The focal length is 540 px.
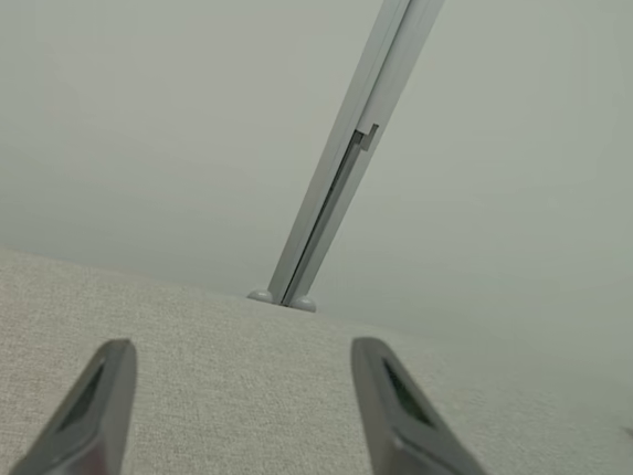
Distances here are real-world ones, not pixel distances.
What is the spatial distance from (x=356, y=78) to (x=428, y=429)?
26.45 inches

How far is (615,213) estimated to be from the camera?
904 mm

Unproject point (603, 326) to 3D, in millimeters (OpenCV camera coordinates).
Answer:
(514, 162, 1003)

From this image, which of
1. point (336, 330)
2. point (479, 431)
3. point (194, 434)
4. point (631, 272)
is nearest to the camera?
point (194, 434)

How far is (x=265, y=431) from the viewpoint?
295mm

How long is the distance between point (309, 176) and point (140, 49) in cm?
26.1

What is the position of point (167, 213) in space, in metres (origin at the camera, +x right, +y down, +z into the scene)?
(-0.195, -0.031, 0.709)

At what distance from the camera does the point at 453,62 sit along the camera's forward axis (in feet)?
2.441

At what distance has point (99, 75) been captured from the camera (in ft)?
2.042

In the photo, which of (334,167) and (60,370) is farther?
(334,167)

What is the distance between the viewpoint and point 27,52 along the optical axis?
0.591 metres

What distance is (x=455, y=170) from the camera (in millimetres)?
807

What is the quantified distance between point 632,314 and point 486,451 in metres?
0.780

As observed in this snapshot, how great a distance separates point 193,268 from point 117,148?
0.192 meters

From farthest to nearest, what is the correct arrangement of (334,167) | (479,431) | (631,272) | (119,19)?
(631,272), (334,167), (119,19), (479,431)

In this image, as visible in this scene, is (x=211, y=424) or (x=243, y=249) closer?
(x=211, y=424)

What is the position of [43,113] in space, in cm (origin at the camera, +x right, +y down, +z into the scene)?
(-31.4, -14.4, 61.8)

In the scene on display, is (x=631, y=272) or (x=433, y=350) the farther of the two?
(x=631, y=272)

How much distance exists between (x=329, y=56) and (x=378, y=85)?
7.6cm

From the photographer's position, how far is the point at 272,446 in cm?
28.6

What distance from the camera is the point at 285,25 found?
2.178ft

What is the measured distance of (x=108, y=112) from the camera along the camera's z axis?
0.640 m

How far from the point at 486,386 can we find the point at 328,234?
1.219 ft
